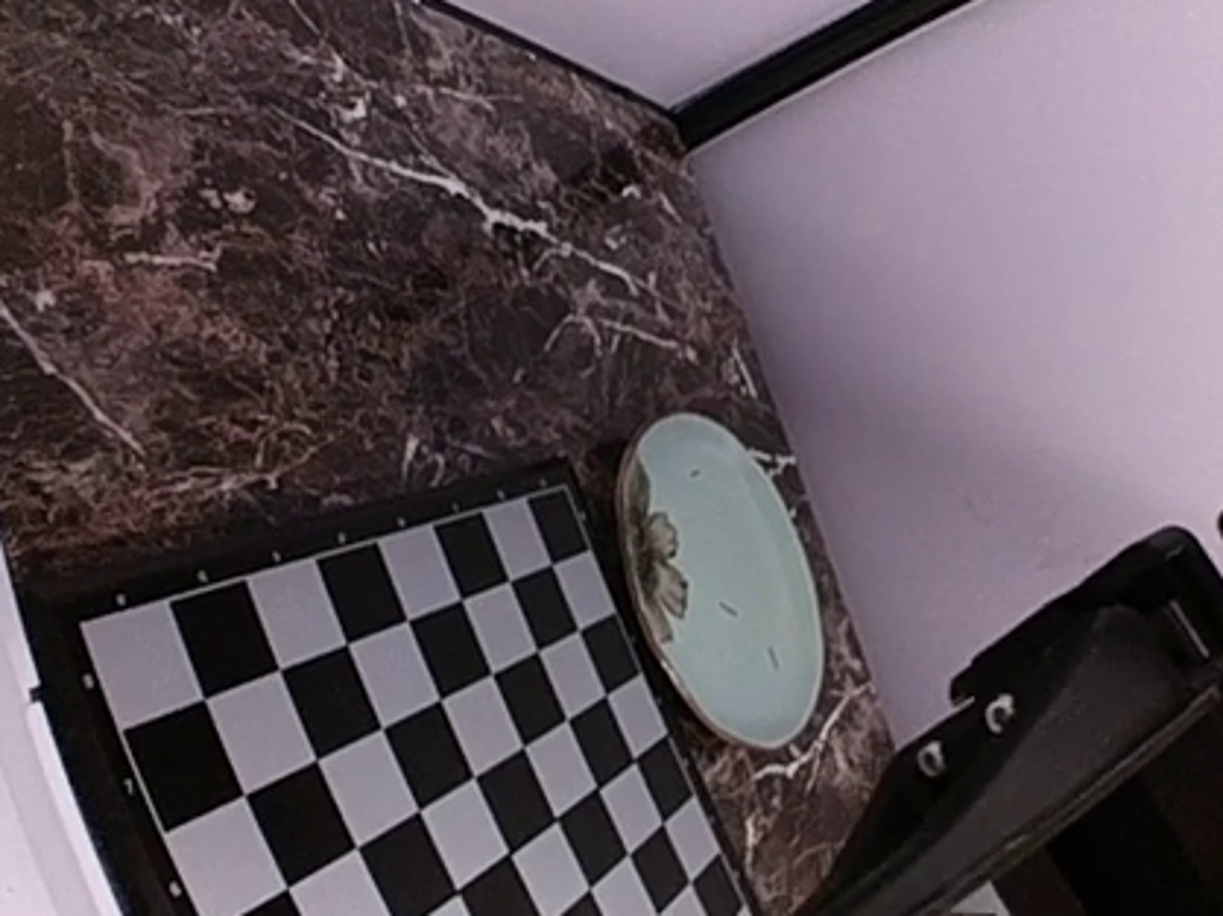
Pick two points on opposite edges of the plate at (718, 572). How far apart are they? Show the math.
Actual size ≈ 19.4 cm
Edges: (656, 421), (786, 745)
Size in pixels = √((786 - 656)² + (745 - 421)²) = 349 px
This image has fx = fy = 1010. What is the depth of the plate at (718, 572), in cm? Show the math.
Depth = focal length · actual size / size in pixels = 1010 · 19.4 / 349 = 56.1 cm
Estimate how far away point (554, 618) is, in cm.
42.5
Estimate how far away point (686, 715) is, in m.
0.508
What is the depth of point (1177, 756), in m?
0.148
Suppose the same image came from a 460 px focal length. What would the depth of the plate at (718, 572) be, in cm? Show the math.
Depth = focal length · actual size / size in pixels = 460 · 19.4 / 349 = 25.6 cm
